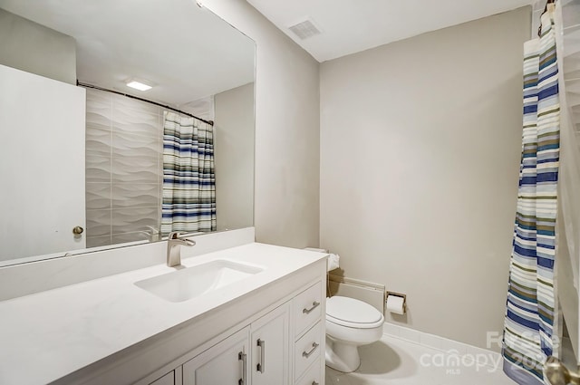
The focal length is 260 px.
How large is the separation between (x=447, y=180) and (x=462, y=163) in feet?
0.52

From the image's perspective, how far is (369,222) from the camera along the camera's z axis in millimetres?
2270

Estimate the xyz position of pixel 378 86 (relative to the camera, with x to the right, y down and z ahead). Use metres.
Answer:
(0.76, -0.92, 2.23)

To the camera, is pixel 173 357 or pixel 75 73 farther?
pixel 75 73

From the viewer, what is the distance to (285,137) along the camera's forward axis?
204 cm

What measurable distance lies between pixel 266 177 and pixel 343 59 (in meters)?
1.41

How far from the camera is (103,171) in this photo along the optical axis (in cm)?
105

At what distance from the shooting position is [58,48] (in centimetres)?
96

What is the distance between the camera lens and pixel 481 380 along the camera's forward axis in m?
1.66

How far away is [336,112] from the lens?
8.00 ft

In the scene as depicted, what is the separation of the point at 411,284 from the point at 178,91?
2.15 m

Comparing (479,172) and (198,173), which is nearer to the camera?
(198,173)

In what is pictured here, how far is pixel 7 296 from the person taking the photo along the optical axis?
82 centimetres

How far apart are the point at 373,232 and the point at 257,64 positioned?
1627 mm

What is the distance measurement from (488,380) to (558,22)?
202 centimetres

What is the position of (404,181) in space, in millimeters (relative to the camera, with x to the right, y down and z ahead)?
(941, -89, 2115)

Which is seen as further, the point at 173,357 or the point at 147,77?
the point at 147,77

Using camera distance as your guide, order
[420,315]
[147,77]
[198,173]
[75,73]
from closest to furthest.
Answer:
[75,73], [147,77], [198,173], [420,315]

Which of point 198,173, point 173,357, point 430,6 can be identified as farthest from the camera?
point 430,6

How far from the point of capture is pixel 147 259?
1172 mm

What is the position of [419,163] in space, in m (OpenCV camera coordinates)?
(1.03, -0.23, 2.06)

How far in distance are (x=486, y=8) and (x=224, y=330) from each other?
96.9 inches

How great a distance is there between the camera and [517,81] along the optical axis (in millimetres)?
1734
